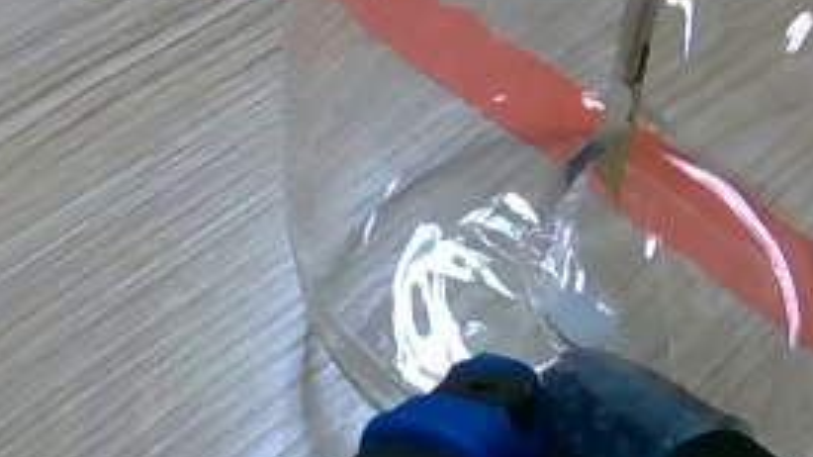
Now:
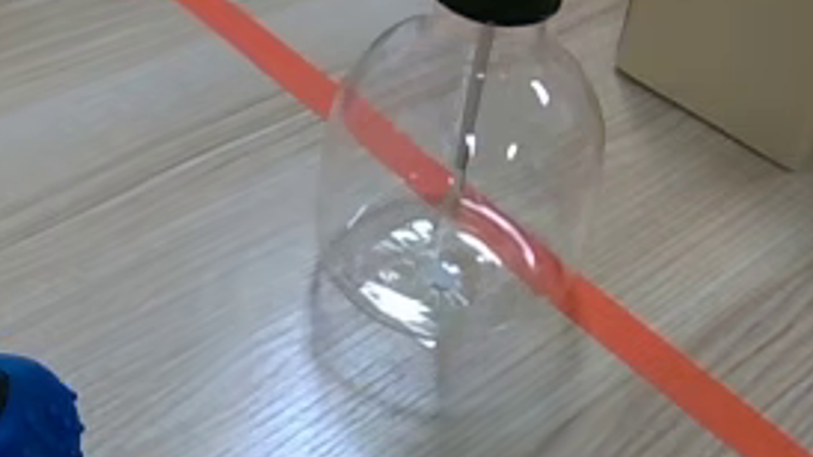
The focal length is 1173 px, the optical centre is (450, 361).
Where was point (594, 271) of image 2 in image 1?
out of view
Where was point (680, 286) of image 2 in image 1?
out of view
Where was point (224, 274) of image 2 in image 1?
[105, 360]
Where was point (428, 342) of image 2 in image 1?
out of view
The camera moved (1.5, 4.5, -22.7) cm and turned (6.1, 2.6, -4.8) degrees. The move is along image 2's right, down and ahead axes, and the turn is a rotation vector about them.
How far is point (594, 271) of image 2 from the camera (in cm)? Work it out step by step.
Same point in image 1: out of view, so can't triangulate
Depth ≈ 43.4 cm
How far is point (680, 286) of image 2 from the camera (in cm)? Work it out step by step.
Same point in image 1: out of view, so can't triangulate
Depth ≈ 43.4 cm
